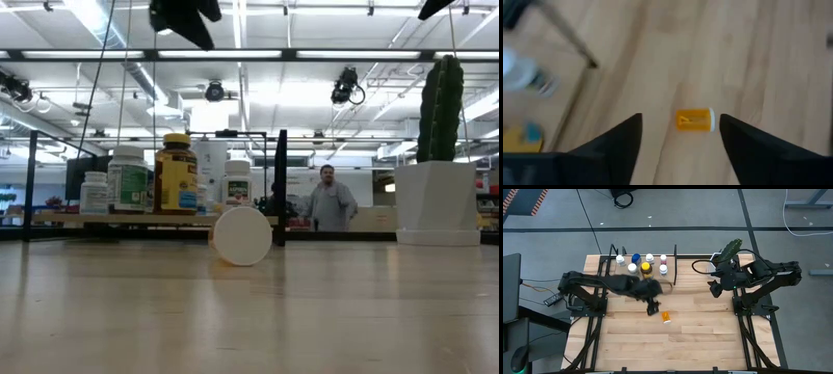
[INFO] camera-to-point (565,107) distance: 11.5 inches
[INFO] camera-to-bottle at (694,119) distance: 12.2 inches
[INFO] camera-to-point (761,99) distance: 14.1 inches
